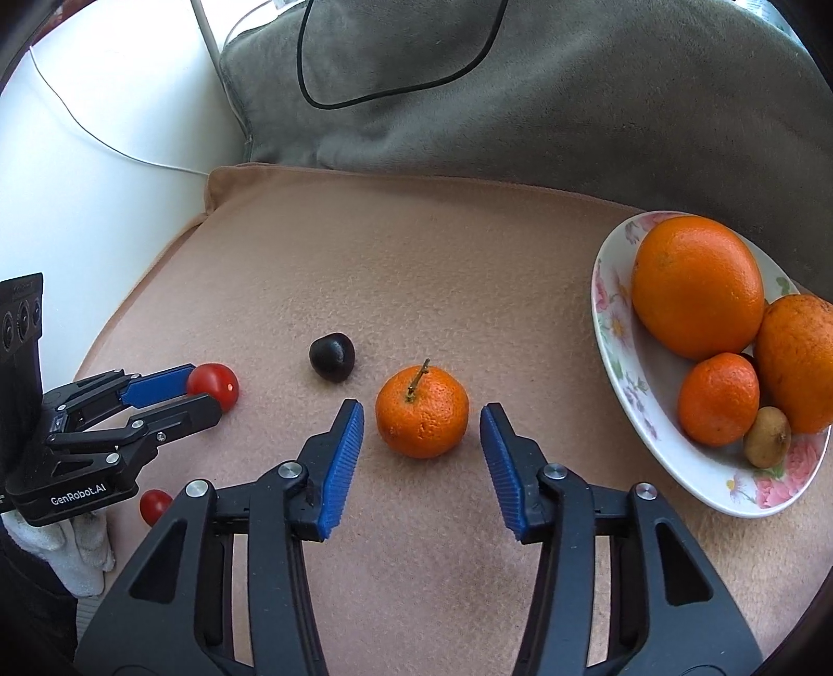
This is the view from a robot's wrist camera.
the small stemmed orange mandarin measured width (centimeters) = 3.6
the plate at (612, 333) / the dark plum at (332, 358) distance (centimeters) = 12.7
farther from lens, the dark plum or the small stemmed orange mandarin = dark plum
